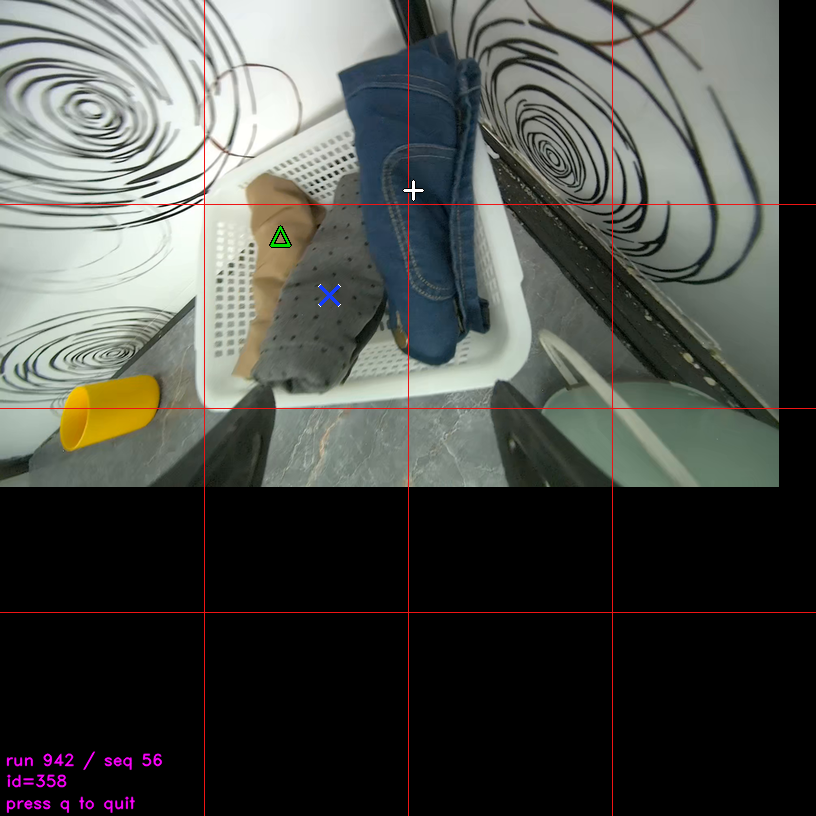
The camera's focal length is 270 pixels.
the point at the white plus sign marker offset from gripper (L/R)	2.3 cm right.
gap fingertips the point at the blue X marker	17.2 cm.
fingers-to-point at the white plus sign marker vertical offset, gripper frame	2.5 cm up.
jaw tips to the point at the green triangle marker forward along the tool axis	24.7 cm.
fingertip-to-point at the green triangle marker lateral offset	13.1 cm left.
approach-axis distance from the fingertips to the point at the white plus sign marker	15.4 cm.
